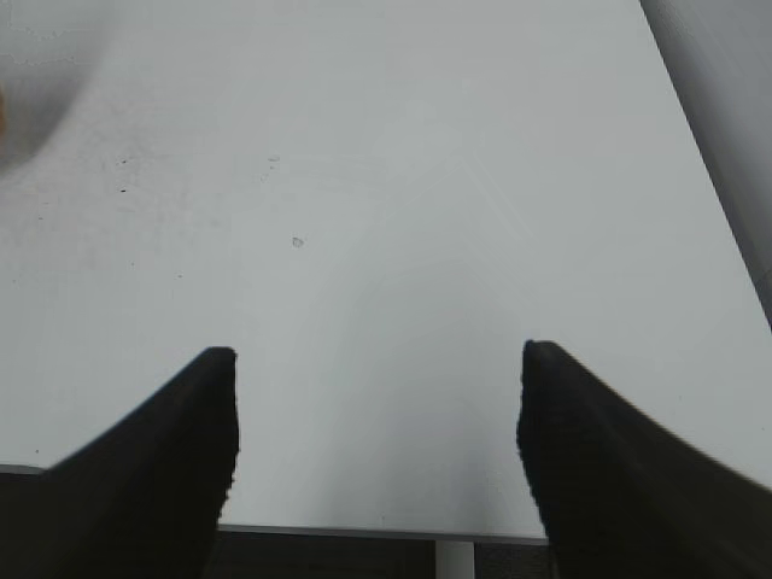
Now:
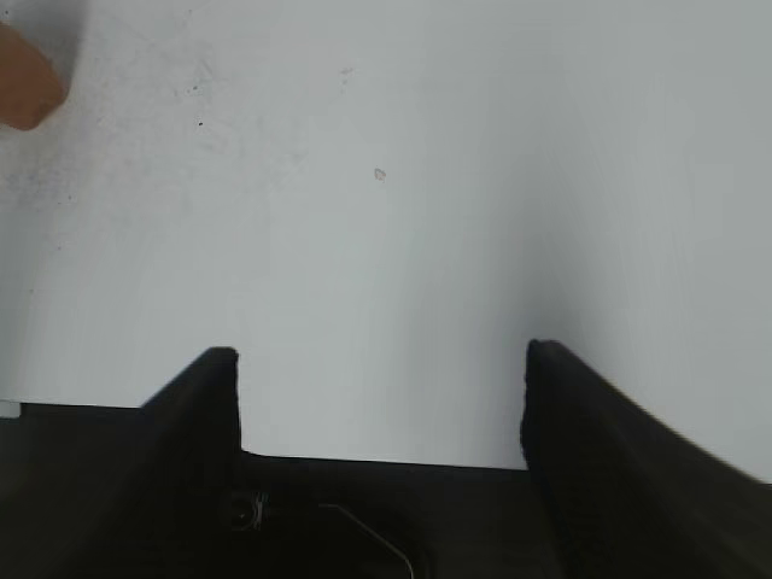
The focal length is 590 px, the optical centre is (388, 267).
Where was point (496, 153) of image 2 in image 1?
[409, 230]
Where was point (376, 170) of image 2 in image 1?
[295, 239]
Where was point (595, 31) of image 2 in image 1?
[492, 147]
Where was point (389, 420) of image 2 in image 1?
[290, 477]
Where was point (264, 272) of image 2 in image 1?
[169, 323]
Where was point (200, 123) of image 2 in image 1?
[123, 190]
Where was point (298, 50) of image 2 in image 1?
[230, 140]
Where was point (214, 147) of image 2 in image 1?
[134, 211]
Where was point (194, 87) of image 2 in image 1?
[123, 162]
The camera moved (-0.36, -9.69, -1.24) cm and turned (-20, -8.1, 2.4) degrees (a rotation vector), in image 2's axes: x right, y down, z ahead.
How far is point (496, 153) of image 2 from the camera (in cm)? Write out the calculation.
Same point in image 1: (409, 230)
Lens distortion: small
With the camera's turn undone = (409, 230) rotated by (20, 8.1, -2.4) degrees = (494, 4)
Parallax in y = 4 - 153 = -149 px
Pixels from centre = 4 - 267 = -263 px
Depth = (focal length * move down - pixels from centre * move ahead) / parallax = (590 * (-9.69) - (-263) * (-1.24)) / (-149) = (-5717.1 - 326.12) / (-149) = -6043.22 / (-149) = 40.6 cm
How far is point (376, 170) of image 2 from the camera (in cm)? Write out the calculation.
Same point in image 1: (295, 239)
Lens distortion: small
With the camera's turn undone = (295, 239) rotated by (20, 8.1, -2.4) degrees = (370, 24)
Parallax in y = 24 - 170 = -146 px
Pixels from centre = 24 - 267 = -243 px
Depth = (focal length * move down - pixels from centre * move ahead) / parallax = (590 * (-9.69) - (-243) * (-1.24)) / (-146) = (-5717.1 - 301.32) / (-146) = -6018.42 / (-146) = 41.2 cm
